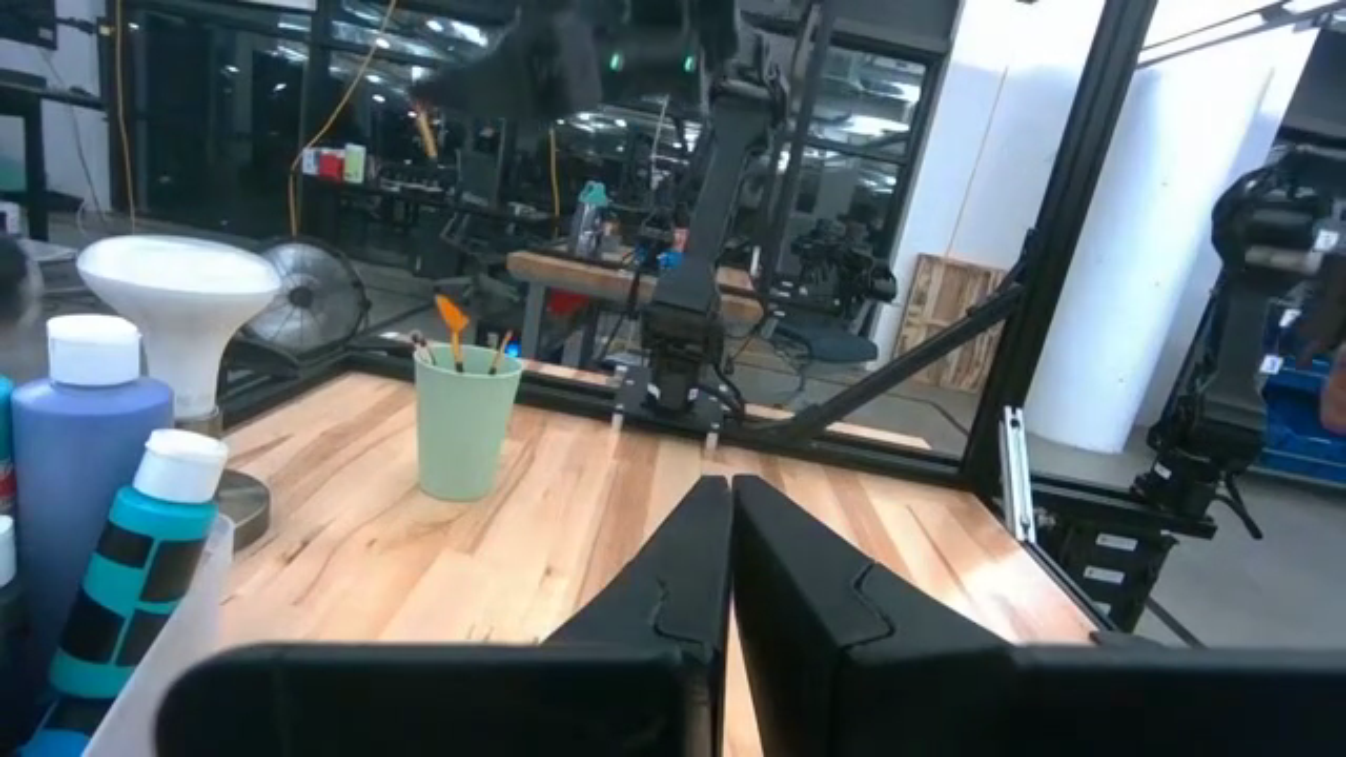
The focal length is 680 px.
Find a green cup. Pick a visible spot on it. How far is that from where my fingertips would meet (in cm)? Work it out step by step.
Where the fingertips would meet: pixel (740, 504), depth ~ 11.0 cm
Green cup: pixel (465, 400), depth ~ 49.4 cm
Ahead = object depth - fingertip depth = 49.4 - 11.0 = 38.4 cm
Right of the fingertips ~ -16.3 cm
Down from the fingertips ~ -0.8 cm
Distance = sqrt(ahead**2 + right**2 + down**2) = sqrt(38.4**2 + (-16.3)**2 + (-0.8)**2) = 41.7 cm
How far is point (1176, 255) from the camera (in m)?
3.54
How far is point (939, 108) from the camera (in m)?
4.32
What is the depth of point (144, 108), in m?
3.75
